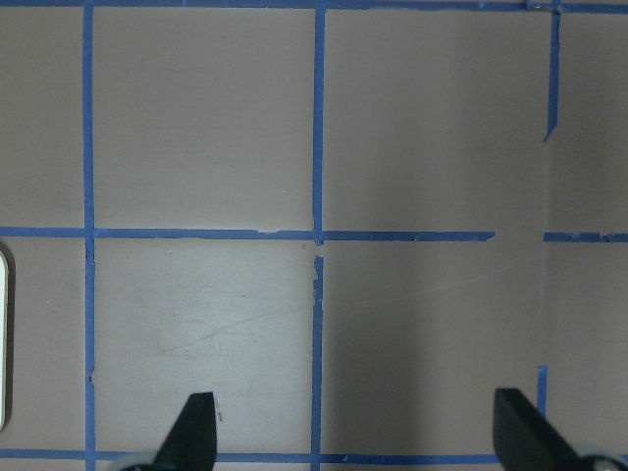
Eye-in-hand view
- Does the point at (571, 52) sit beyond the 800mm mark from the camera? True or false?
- false
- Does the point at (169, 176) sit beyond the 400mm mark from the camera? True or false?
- true
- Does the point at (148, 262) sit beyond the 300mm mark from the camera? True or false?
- true
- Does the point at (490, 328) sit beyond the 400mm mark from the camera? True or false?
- true
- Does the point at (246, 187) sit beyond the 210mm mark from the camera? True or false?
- true
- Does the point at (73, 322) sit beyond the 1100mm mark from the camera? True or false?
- false
